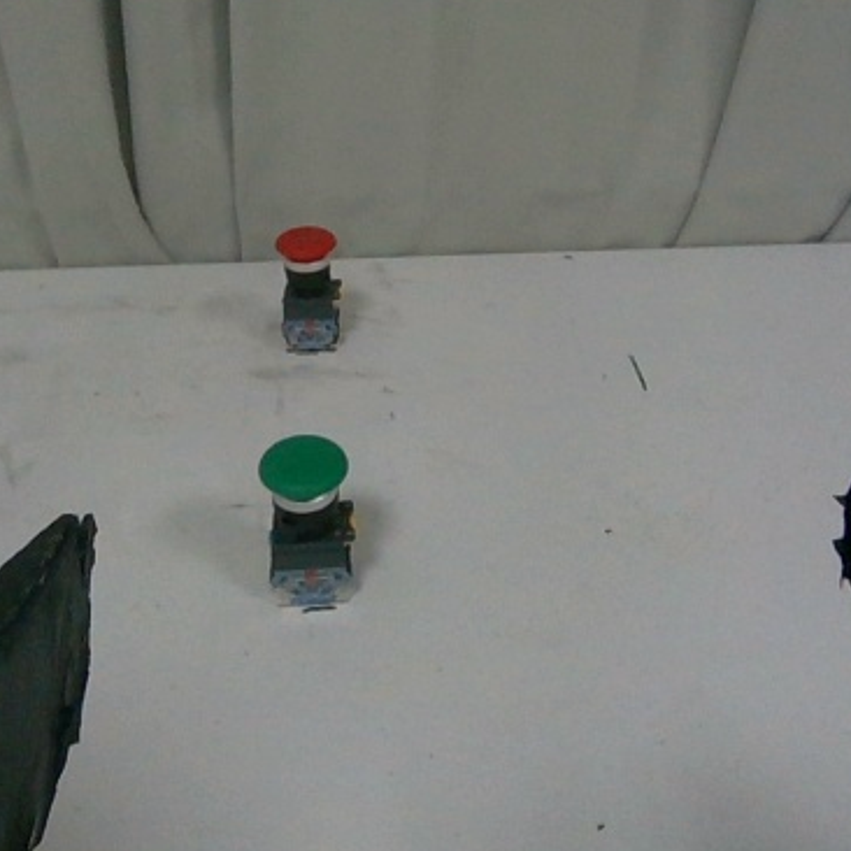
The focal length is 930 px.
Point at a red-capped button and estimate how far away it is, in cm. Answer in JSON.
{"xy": [305, 242], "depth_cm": 57.9}
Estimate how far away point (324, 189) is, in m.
0.67
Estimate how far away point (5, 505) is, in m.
0.49
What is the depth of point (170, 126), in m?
0.63
